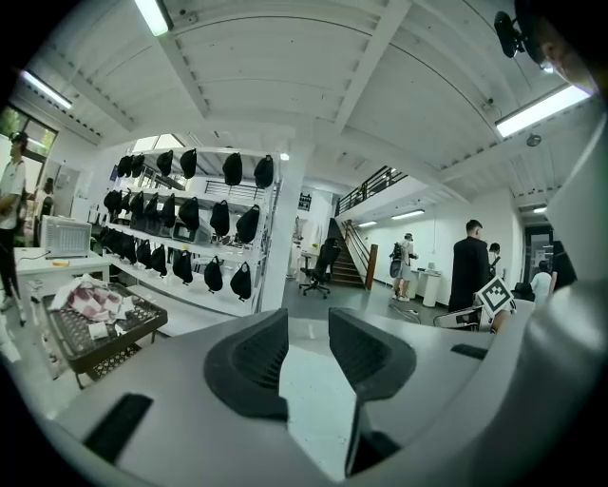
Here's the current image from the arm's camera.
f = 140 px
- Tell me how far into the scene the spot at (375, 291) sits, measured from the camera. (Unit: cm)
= 345.5
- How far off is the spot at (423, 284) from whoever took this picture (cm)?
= 306.1
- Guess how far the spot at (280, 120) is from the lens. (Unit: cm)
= 148.3
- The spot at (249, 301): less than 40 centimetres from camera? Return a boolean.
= False
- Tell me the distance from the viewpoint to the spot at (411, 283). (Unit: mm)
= 3094
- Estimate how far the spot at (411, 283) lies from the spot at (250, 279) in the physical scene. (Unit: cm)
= 383.7
